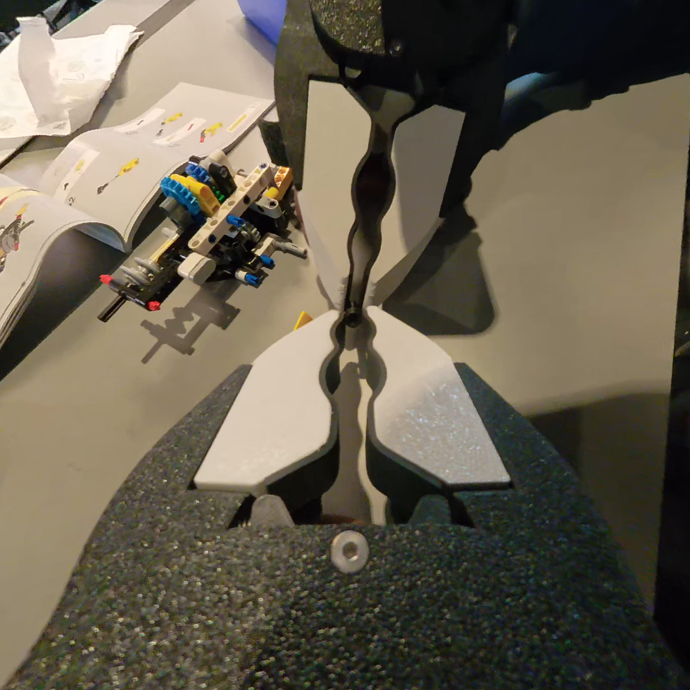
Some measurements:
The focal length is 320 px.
Question: Which one is more in the foreground, pixel (625, 307) or pixel (680, 583)?
[1] pixel (625, 307) [2] pixel (680, 583)
Answer: 2

Question: Give me the range from the camera to pixel (677, 470).
[1] 9 inches [2] 5 inches
Answer: 2

Question: For this image, is pixel (640, 102) less than 20 inches away from the camera?
[1] No [2] Yes
Answer: 2

Question: the depth at pixel (144, 14)?
[1] 17 inches [2] 31 inches
Answer: 1

Question: Which is nearest the camera out of pixel (643, 439) and pixel (452, 478)?
[1] pixel (452, 478) [2] pixel (643, 439)
Answer: 1

